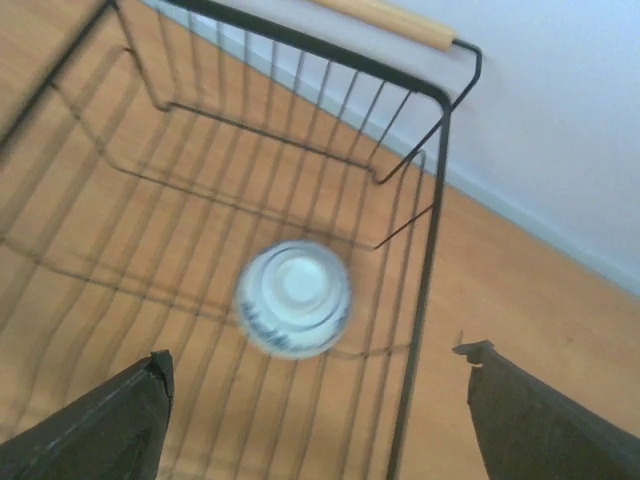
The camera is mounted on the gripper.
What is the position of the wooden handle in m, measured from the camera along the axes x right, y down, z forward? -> 0.081, -0.171, 0.317
